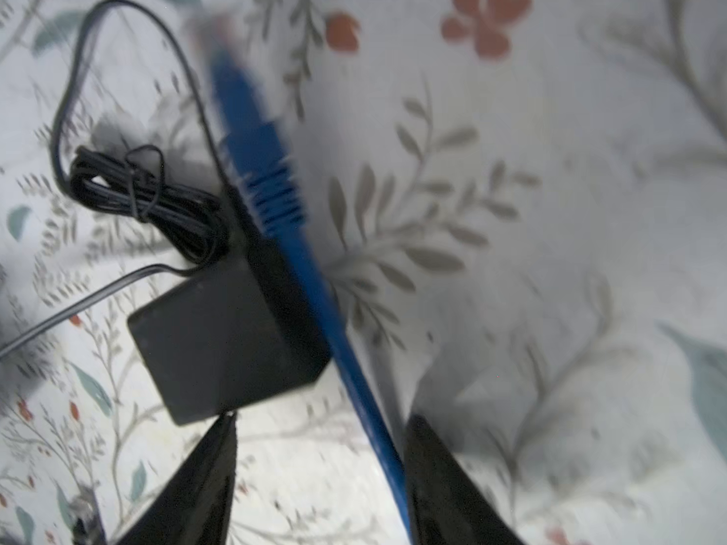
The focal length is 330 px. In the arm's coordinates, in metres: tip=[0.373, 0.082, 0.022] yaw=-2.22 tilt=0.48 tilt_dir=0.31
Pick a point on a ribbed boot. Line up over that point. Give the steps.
Ribbed boot: pixel (274, 196)
Spot straight below the gripper: (331, 407)
Gap right in the image ≈ -0.011 m
Gap up in the image ≈ 0.063 m
Image right, in the arm's axes = (cos(yaw), sin(yaw)) = (cos(-2.22), sin(-2.22)) = (-0.605, -0.797)
Image up, in the arm's axes = (-sin(yaw), cos(yaw)) = (0.797, -0.605)
Move = gap right × image right + gap up × image up = -0.011 × (-0.605, -0.797) + 0.063 × (0.797, -0.605) = (0.057, -0.029) m
Goal = tip + move = (0.373, 0.082) + (0.057, -0.029) = (0.430, 0.053) m
Length of the move = √(0.057² + (-0.029)²) = 0.064 m
Lined up to begin with (within 0.02 m)? 0.064 ≥ 0.02, so no
